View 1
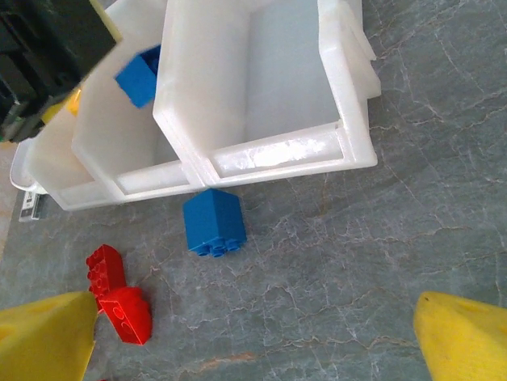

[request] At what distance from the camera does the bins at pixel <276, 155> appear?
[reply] Roughly 19.2 cm.
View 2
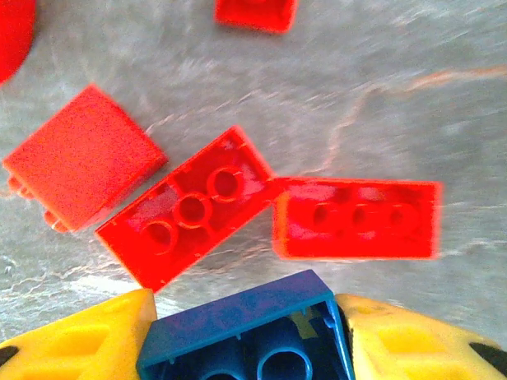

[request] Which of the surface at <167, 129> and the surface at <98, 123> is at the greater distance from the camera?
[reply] The surface at <167, 129>.
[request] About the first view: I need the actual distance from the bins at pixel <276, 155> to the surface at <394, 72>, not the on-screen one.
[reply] Roughly 9.4 cm.
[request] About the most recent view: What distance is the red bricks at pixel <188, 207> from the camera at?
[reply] Roughly 12.1 cm.
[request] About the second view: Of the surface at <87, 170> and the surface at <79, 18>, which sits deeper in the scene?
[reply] The surface at <79, 18>.
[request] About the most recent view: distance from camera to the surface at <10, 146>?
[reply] Roughly 12.8 cm.
